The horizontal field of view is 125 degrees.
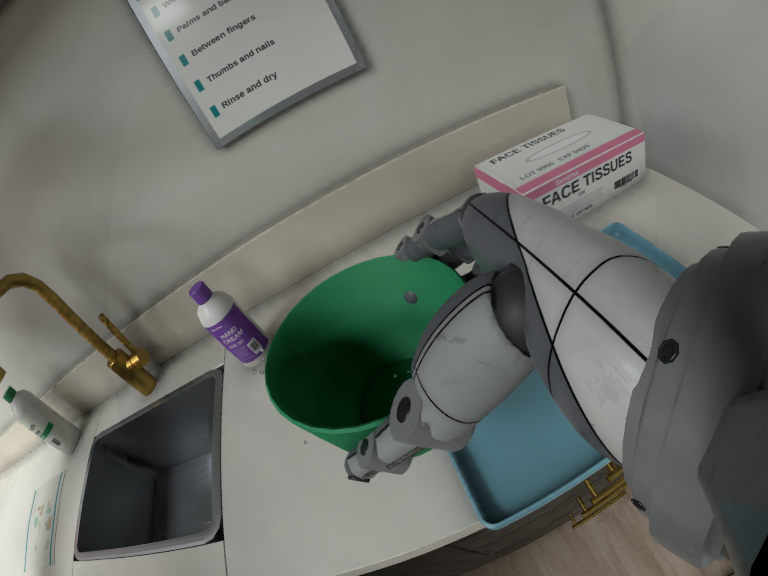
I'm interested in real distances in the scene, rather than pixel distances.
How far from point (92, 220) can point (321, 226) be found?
0.36m

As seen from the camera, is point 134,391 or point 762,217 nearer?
point 762,217

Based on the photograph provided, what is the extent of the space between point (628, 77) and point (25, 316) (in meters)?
1.22

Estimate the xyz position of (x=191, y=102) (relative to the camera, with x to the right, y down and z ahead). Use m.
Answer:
(-0.240, -0.232, 0.350)

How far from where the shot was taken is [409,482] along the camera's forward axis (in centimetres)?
25.4

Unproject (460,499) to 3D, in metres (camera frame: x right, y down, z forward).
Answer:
(0.058, 0.159, 0.228)

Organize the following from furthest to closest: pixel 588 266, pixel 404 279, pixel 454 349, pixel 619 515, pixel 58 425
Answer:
pixel 619 515, pixel 58 425, pixel 404 279, pixel 454 349, pixel 588 266

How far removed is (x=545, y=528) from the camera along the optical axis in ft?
1.88

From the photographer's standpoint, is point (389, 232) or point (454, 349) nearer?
point (454, 349)

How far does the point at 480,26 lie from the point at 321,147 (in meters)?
0.30

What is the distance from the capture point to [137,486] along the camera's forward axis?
50.0 cm

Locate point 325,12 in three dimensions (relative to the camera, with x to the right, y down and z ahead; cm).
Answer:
(-7.2, -33.8, 33.5)

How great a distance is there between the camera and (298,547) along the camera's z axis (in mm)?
239

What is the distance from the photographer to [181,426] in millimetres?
499

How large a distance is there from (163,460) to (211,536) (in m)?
0.39

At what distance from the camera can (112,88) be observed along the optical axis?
30.7 centimetres

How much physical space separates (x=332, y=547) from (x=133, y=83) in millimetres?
558

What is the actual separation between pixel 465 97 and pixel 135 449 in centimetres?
84.0

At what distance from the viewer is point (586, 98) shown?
1.641 ft

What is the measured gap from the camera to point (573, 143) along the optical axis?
378 millimetres

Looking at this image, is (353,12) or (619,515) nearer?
(353,12)

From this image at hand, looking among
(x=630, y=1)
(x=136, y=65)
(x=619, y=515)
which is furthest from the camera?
(x=619, y=515)

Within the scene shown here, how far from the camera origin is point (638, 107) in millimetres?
483
